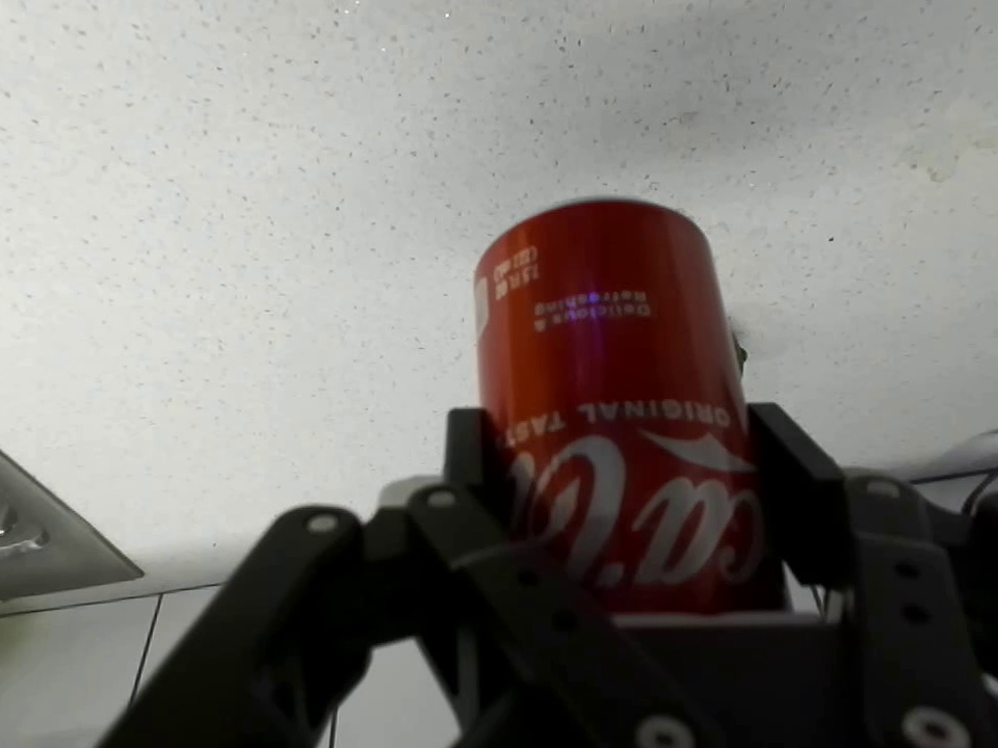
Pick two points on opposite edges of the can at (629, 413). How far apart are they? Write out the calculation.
Actual span ≈ 5.0 cm
Endpoints: (494, 439), (742, 392)
Span in the image = √((742 - 494)² + (439 - 392)²) = 252 px
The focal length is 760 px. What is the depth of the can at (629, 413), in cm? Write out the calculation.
Depth = focal length × actual span / span in the image = 760 × 5.0 / 252 = 15.1 cm
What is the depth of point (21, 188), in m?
0.418
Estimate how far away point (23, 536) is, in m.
0.671
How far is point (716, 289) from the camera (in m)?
0.166
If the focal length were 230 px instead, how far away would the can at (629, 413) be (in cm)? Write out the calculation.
Depth = focal length × actual span / span in the image = 230 × 5.0 / 252 = 4.6 cm
